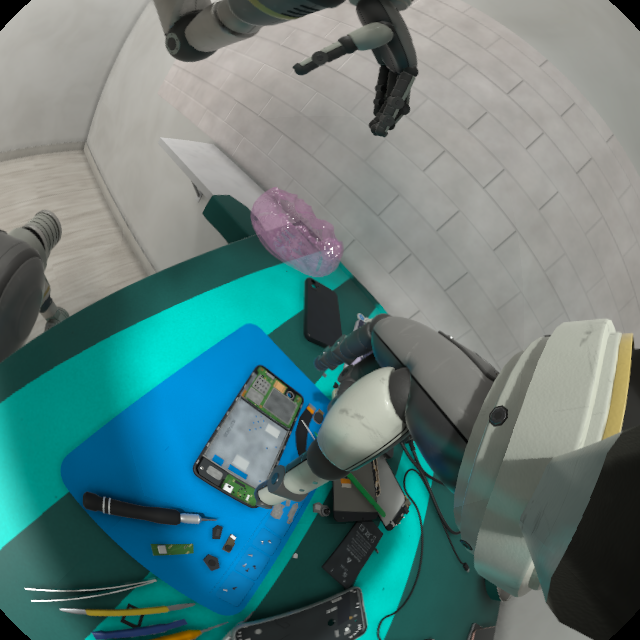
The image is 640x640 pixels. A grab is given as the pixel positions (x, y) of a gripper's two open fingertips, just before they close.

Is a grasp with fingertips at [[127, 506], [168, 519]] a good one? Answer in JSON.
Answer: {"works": false, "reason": "too_narrow"}

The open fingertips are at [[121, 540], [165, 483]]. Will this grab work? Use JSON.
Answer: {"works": true}

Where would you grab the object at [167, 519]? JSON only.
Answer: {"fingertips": [[148, 492], [148, 533]]}

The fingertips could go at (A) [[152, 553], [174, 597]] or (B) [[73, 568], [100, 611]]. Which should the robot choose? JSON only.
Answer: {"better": "B", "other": "slips"}

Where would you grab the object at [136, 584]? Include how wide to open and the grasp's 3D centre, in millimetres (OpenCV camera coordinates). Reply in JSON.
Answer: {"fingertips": [[81, 573], [98, 607]], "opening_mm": 31, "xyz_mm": [-168, 198, 53]}

